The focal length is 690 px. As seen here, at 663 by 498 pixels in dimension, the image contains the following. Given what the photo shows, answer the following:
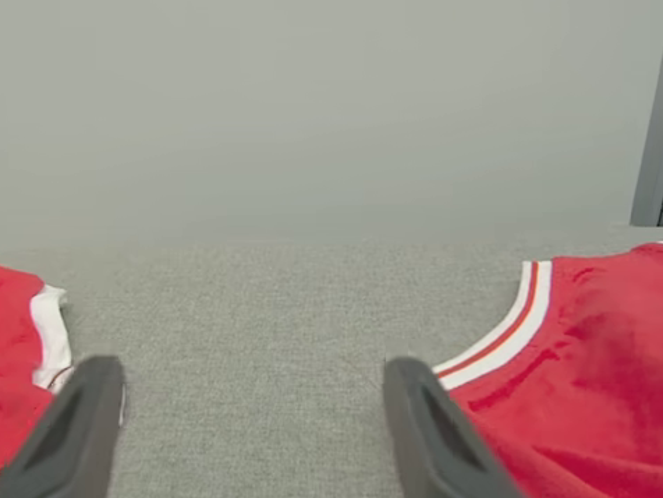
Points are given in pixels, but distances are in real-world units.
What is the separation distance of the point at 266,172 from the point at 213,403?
0.499m

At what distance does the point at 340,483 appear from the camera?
0.798 ft

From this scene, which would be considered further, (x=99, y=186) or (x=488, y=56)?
(x=99, y=186)

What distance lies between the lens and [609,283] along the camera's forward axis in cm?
35.0

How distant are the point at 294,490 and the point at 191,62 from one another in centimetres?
57.0

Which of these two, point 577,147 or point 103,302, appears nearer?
point 103,302

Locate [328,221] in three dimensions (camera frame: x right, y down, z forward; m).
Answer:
(-0.004, -0.029, 0.777)

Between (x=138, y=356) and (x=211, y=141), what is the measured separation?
0.459m

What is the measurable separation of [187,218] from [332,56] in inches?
9.57

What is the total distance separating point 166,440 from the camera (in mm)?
267

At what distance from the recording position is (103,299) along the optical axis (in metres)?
0.392

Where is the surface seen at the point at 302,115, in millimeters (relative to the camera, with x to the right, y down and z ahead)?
(-31, -138, 735)

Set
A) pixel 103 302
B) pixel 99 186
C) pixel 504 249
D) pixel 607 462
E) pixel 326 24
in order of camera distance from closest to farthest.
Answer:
pixel 607 462
pixel 103 302
pixel 504 249
pixel 326 24
pixel 99 186

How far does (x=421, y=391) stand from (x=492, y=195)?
0.686 m

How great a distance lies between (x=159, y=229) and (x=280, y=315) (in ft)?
1.562

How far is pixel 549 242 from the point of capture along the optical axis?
1.487 ft

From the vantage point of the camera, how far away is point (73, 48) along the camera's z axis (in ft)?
2.354

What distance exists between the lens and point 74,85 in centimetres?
73.5

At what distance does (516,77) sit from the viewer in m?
0.708

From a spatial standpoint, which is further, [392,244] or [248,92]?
[248,92]

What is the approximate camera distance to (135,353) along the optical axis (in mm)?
329

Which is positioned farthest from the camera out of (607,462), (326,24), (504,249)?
(326,24)

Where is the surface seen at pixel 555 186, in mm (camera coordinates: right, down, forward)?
(235, -63, 752)
